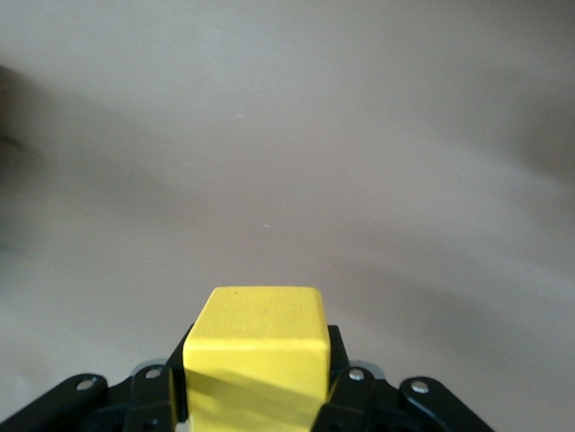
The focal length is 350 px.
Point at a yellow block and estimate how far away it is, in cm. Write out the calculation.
Location: (256, 346)
Edges: (183, 359), (329, 359)
Apparent span = 329 − 183 = 146 px
Physical span ≈ 4.9 cm
Distance from the camera = focal length × physical span ÷ apparent span = 350 × 4.9 ÷ 146 = 11.7 cm
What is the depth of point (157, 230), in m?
0.49
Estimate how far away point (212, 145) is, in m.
0.45
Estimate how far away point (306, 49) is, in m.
0.41
